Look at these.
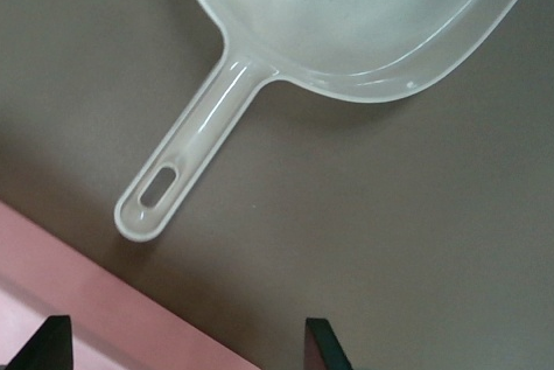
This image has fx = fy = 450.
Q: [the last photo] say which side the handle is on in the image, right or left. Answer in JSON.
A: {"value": "left"}
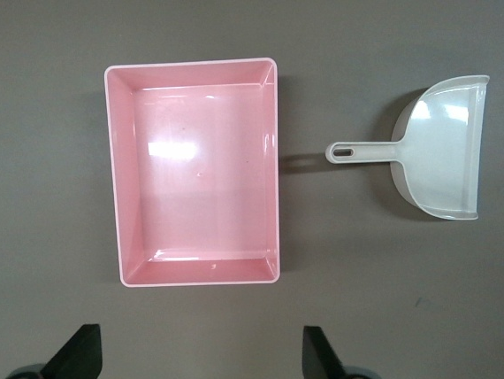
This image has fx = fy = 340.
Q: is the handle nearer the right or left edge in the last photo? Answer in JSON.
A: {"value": "right"}
